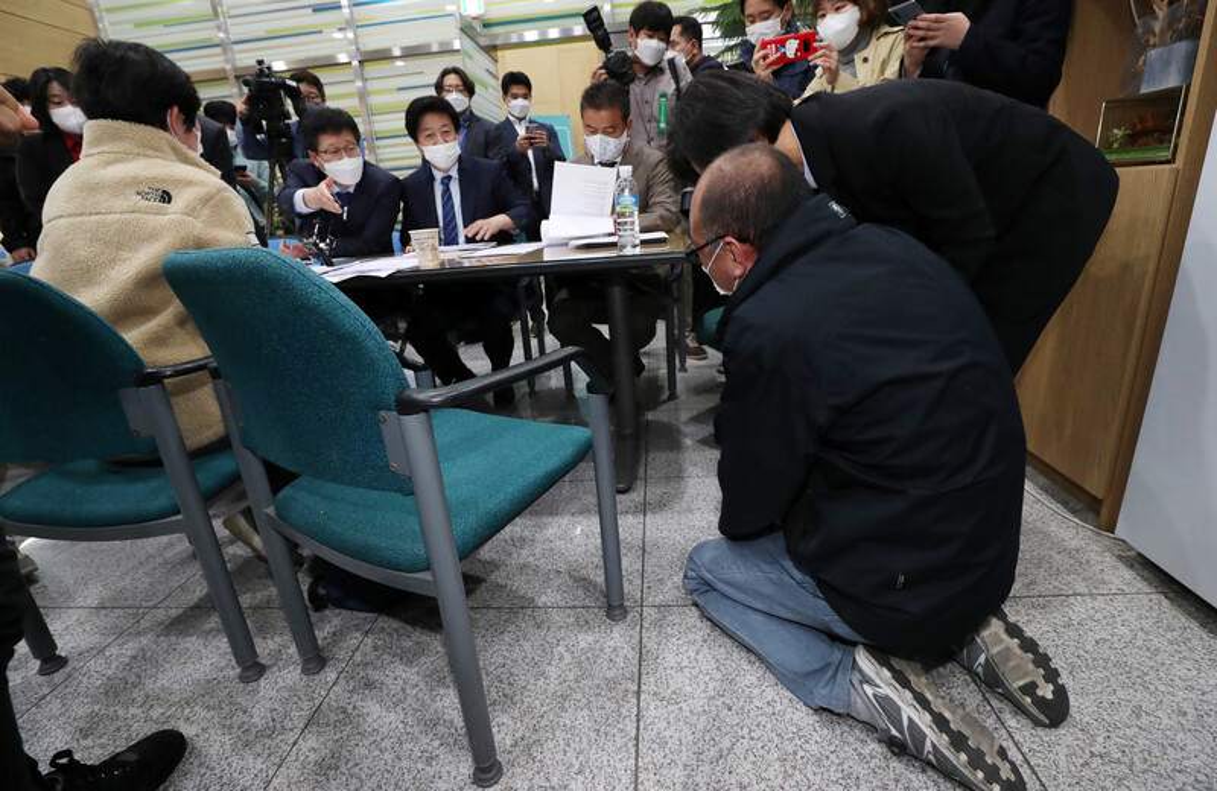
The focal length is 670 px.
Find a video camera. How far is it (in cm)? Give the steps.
Location: (273, 108)
Edge pixels: (262, 60), (283, 160)
Size in the image = √((283 - 262)² + (160 - 60)²) = 102 px
Physical size ≈ 38.0 cm
Depth = focal length · physical size / size in the image = 670 · 38.0 / 102 = 249.6 cm
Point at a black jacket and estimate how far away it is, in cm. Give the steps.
Location: (873, 429)
Edge pixels: (805, 206), (942, 644)
Size in the image = √((942 - 805)² + (644 - 206)²) = 459 px
Physical size ≈ 67.0 cm
Depth = focal length · physical size / size in the image = 670 · 67.0 / 459 = 97.8 cm
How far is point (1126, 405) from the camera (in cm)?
135.3
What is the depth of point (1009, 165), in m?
1.294
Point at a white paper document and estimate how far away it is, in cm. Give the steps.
Location: (370, 268)
Edge pixels: (321, 276), (417, 260)
Size in the image = √((417 - 321)² + (276 - 260)²) = 97 px
Physical size ≈ 24.5 cm
Depth = focal length · physical size / size in the image = 670 · 24.5 / 97 = 169.2 cm
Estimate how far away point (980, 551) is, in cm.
98.9
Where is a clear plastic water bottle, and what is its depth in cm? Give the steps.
Location: (625, 210)
Edge pixels: (624, 165), (627, 251)
Size in the image = √((627 - 624)² + (251 - 165)²) = 86 px
Physical size ≈ 20.3 cm
Depth = focal length · physical size / size in the image = 670 · 20.3 / 86 = 158.2 cm
